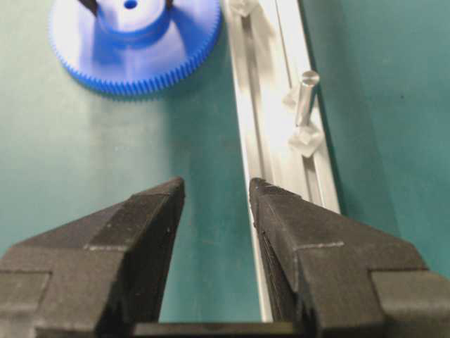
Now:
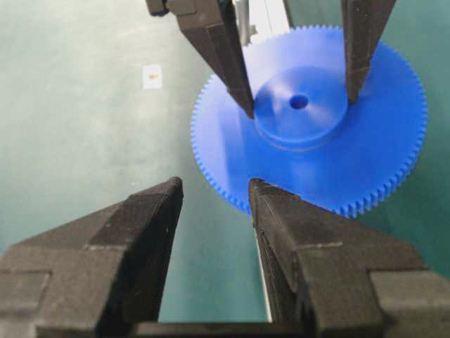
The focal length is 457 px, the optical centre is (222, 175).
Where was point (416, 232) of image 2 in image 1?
[418, 209]
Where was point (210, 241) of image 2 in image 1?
[200, 214]
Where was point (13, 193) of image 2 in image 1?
out of view
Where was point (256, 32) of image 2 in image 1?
out of view
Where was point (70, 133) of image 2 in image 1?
[47, 88]
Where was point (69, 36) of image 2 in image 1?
out of view
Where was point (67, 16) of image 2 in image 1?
out of view
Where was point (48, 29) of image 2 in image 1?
out of view
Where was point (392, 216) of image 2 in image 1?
[393, 191]
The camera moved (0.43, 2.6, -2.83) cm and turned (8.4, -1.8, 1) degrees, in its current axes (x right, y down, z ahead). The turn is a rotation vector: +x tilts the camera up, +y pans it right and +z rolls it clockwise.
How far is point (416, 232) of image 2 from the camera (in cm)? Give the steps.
Match in image 1: (418, 209)
Lens distortion: small
With the camera's turn undone = (418, 209) rotated by (-8.4, 1.8, -1) degrees = (441, 275)
Shift in y = 275 − 232 = 43 px
Pixels from centre = 275 − 175 = 100 px
Depth = (focal length × move down − pixels from centre × move ahead) / shift = (457 × 2.6 − 100 × (-2.83)) / 43 = (1188.2 − (-283)) / 43 = 1471.2 / 43 = 34.2 cm
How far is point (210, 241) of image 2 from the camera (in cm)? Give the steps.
Match in image 1: (200, 214)
Lens distortion: small
With the camera's turn undone = (200, 214) rotated by (-8.4, 1.8, -1) degrees = (215, 283)
Shift in y = 283 − 241 = 42 px
Pixels from centre = 283 − 175 = 108 px
Depth = (focal length × move down − pixels from centre × move ahead) / shift = (457 × 2.6 − 108 × (-2.83)) / 42 = (1188.2 − (-305.64)) / 42 = 1493.84 / 42 = 35.6 cm
